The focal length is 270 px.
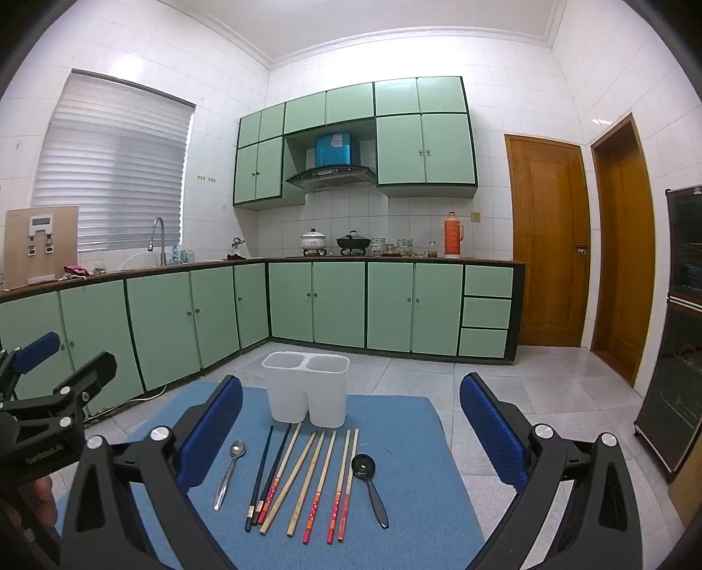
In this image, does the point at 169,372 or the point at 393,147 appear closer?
the point at 169,372

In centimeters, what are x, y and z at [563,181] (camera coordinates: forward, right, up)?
(180.4, 204.4, 112.9)

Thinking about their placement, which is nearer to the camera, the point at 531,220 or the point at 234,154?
the point at 531,220

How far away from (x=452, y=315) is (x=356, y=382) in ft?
2.782

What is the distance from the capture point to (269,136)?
2.265 metres

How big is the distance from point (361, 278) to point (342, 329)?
0.451 m

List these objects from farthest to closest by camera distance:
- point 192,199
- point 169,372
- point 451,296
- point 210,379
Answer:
point 192,199
point 451,296
point 210,379
point 169,372

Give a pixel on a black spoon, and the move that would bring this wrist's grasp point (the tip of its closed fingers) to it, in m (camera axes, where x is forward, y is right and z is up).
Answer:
(370, 487), offset (0.170, 0.025, -0.219)

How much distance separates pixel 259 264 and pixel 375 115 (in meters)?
1.656

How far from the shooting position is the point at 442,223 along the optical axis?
2.318m

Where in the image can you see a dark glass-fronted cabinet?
(675, 328)

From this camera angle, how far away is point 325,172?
6.973ft

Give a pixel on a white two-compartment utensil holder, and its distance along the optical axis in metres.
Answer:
(306,389), 0.445 metres

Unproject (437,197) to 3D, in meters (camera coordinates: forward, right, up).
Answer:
(2.288, 0.801, 0.932)

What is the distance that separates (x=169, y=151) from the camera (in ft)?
5.478

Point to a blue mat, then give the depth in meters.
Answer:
[407,460], 0.363 meters

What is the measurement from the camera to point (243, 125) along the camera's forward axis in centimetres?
235.4

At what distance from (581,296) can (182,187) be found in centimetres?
386.2

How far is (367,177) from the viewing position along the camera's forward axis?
7.305ft

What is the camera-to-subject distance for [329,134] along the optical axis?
2213mm

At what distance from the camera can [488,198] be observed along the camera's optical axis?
212.5 centimetres

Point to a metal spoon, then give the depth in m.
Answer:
(228, 471), 0.312 m
